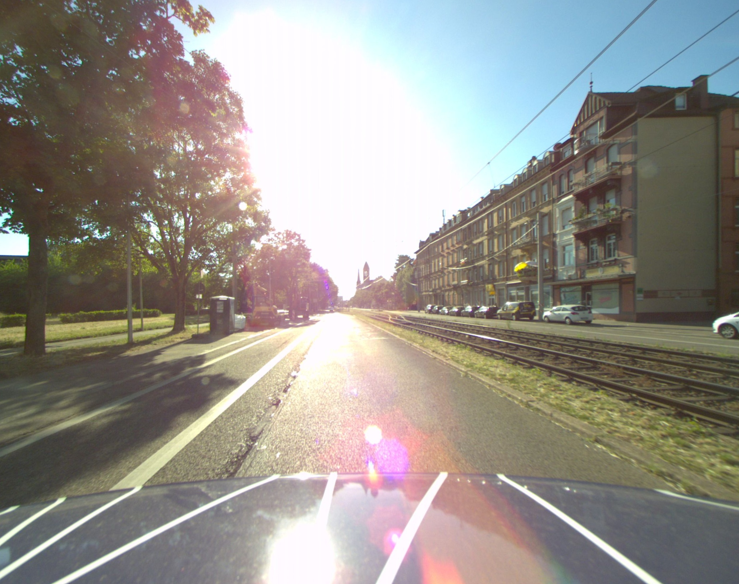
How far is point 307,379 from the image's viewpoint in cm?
741

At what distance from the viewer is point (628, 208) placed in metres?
27.3

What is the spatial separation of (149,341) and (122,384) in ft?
26.4

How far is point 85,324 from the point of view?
21.0 metres

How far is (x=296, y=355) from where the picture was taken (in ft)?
37.0

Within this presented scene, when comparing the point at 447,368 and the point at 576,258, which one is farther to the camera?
the point at 576,258

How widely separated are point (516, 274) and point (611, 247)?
38.4ft

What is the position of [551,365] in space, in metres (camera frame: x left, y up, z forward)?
(-4.91, -2.06, 9.48)

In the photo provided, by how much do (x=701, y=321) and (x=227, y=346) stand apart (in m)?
33.1

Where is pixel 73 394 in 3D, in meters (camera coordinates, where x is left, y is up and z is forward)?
(6.22, -2.13, 6.04)

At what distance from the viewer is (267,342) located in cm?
1587

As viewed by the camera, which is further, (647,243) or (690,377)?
(647,243)

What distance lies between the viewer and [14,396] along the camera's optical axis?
568cm

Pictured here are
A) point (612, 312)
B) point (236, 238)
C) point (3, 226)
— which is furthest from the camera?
point (612, 312)

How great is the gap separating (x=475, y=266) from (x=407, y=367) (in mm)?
48389

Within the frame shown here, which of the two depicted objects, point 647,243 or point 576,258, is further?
point 576,258

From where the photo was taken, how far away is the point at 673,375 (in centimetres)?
813

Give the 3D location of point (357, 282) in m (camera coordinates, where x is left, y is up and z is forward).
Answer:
(3.34, 1.93, 73.89)

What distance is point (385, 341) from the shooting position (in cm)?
1518

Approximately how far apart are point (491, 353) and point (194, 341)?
44.4ft

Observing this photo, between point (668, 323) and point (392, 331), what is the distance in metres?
21.0

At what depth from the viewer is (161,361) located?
9.92m

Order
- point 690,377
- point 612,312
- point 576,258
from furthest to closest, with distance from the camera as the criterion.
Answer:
point 576,258
point 612,312
point 690,377
